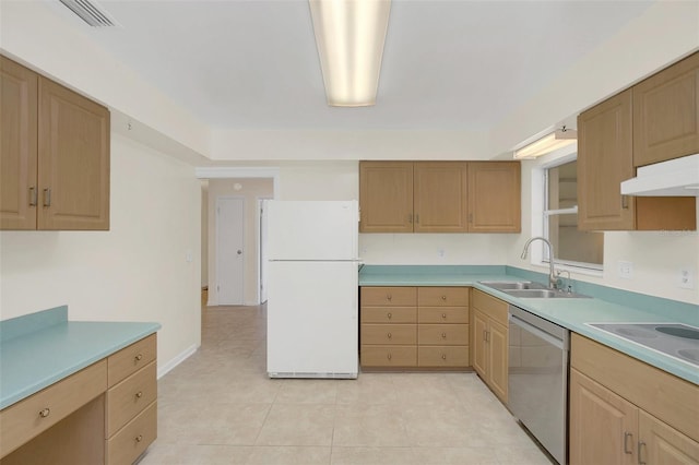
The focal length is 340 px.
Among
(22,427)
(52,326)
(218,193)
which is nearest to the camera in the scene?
(22,427)

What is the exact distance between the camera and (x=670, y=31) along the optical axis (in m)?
1.54

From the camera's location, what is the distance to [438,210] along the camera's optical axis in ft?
11.8

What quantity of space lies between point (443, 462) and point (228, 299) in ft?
16.7

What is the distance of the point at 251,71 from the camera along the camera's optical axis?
7.55 ft

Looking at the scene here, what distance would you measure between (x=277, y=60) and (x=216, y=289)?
5061mm

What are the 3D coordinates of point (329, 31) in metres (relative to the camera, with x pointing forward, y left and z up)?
(1.70, 0.10, 1.02)

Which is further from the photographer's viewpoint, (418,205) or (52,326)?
(418,205)

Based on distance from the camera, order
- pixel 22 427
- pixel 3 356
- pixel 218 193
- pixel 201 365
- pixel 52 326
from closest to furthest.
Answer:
pixel 22 427 < pixel 3 356 < pixel 52 326 < pixel 201 365 < pixel 218 193

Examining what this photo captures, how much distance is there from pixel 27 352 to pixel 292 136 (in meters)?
2.72

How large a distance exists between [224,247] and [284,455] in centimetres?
478

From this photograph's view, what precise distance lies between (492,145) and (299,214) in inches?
83.2

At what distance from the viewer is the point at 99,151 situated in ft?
6.32

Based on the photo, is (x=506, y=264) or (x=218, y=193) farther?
(x=218, y=193)

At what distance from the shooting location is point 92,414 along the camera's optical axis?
1.66 m

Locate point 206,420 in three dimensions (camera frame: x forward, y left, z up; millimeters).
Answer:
(2434, 1032, -1364)

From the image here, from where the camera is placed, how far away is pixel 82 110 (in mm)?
1823

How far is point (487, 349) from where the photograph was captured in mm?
2838

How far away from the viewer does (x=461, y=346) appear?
10.5ft

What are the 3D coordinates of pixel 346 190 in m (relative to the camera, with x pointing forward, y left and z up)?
(3.93, 0.03, 0.49)

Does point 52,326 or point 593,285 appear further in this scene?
point 593,285

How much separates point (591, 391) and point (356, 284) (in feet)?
6.11

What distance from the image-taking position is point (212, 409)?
2580 millimetres
